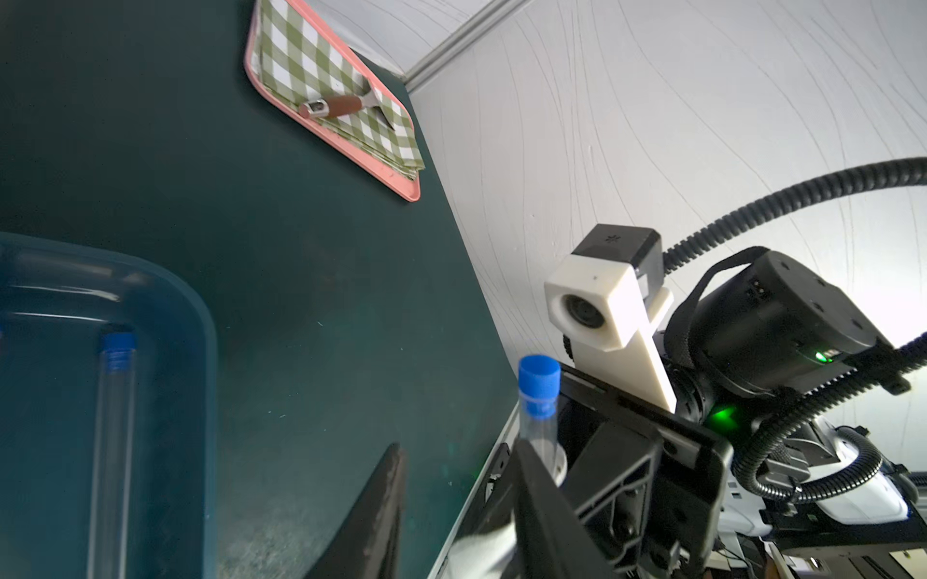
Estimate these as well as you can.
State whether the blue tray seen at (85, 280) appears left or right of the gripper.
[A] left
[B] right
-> [A] left
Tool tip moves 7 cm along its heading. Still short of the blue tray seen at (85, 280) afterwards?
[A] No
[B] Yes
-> [B] Yes
